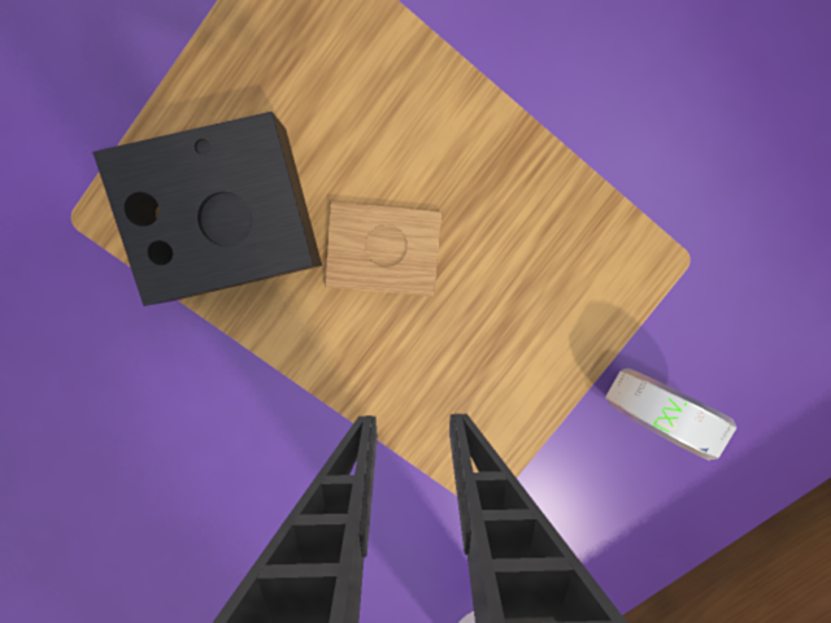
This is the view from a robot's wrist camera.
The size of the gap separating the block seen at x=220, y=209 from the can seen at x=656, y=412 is 260 millimeters.
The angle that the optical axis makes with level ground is 83°.
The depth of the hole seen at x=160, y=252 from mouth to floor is 29 millimeters.
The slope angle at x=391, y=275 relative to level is 0°.
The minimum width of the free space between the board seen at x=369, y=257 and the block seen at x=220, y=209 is 5 millimeters.
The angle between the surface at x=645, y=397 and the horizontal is 61°.
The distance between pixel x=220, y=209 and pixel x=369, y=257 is 117 millimeters.
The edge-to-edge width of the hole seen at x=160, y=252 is 18 millimeters.
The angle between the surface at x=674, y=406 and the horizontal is 36°.
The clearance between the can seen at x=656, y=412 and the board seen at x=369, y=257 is 167 millimeters.
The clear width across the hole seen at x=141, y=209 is 25 millimeters.
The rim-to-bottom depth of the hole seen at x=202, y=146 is 4 millimeters.
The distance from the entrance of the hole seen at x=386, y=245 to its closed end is 4 millimeters.
